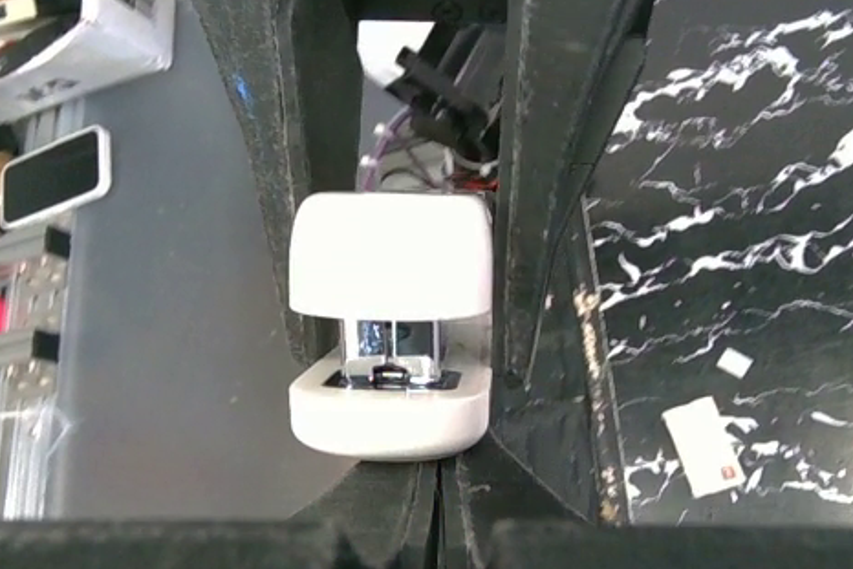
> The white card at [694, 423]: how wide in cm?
Somewhere near 3.3 cm.
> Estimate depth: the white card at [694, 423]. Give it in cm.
The white card at [694, 423] sits about 44.6 cm away.
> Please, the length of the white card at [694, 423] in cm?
5.7 cm end to end.
